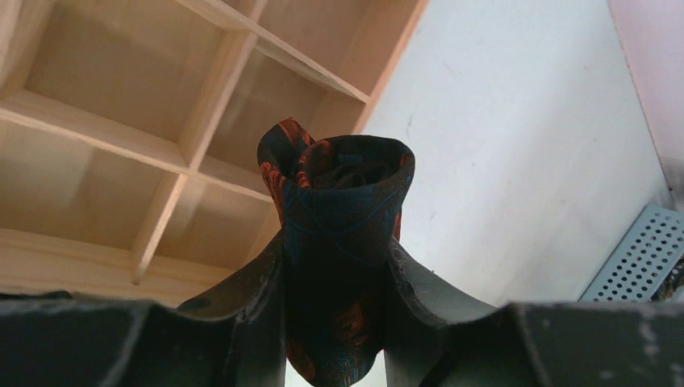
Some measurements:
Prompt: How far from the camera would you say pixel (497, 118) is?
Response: 13.7 inches

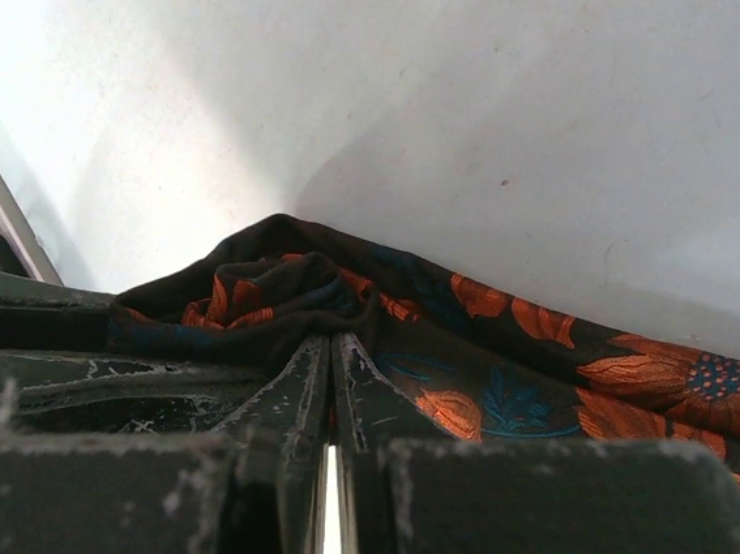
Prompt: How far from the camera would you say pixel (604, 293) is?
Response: 4.9 inches

